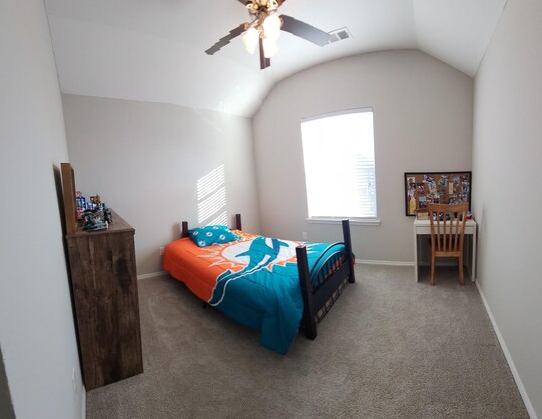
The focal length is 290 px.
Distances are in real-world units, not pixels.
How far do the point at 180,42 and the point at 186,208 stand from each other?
212 cm

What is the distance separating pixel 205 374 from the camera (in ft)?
6.77

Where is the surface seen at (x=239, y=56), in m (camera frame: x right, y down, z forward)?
(-0.38, -1.92, 3.75)

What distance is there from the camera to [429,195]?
362 centimetres

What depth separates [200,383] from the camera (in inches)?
77.9

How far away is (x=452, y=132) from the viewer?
343cm

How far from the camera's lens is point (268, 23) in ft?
6.69

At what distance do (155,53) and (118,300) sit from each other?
2.62 metres

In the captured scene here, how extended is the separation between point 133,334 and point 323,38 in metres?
2.74

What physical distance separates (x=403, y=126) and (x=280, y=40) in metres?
1.84

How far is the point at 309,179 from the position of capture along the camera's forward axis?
14.9 ft

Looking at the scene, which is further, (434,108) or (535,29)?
(434,108)

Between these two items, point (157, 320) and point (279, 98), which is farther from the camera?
point (279, 98)

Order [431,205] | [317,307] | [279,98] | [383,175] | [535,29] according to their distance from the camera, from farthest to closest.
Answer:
[279,98] > [383,175] > [431,205] > [317,307] > [535,29]

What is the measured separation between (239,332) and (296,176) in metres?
2.71

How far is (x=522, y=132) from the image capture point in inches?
65.5

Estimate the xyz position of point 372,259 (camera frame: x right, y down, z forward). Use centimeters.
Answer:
(146, 72, 407)

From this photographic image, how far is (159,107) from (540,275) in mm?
4278

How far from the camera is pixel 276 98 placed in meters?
4.71

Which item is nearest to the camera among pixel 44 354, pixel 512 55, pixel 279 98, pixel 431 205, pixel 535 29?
pixel 44 354

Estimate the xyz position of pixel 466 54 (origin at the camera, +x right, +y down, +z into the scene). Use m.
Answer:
(2.00, -1.58, 2.89)

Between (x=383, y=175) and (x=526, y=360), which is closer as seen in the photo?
(x=526, y=360)

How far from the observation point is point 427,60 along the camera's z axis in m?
3.49
